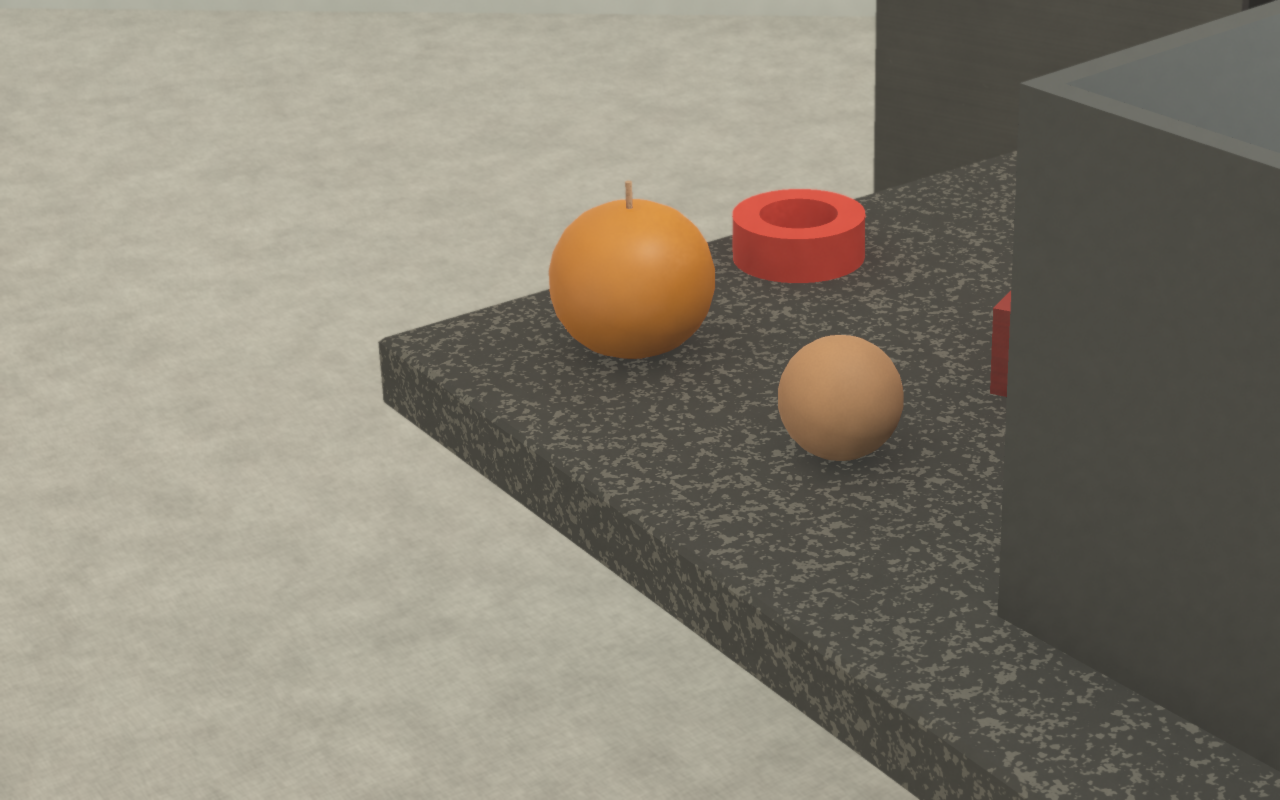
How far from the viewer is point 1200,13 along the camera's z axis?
1.887m

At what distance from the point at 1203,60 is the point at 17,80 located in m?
3.443

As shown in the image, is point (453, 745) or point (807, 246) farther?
point (453, 745)

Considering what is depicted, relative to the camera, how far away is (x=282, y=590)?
95.58 inches

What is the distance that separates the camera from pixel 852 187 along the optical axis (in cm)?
336.5

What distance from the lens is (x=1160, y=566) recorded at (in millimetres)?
667

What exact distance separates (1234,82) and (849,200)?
11.73 inches

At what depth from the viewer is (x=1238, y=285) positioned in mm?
613

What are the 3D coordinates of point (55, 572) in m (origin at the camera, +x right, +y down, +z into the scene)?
(-0.602, 0.178, 2.474)

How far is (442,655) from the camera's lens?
230.9 cm

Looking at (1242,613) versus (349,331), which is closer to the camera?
(1242,613)

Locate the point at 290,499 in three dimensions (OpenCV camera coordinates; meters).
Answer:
(-0.378, 0.108, 2.599)

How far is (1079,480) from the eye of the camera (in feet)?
2.239

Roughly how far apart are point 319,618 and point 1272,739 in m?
1.797

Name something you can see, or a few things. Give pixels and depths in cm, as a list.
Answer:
- ball (840, 397): 79.6 cm

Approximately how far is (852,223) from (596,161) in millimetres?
2544

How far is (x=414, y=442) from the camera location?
2.710m

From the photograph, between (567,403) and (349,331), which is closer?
(567,403)
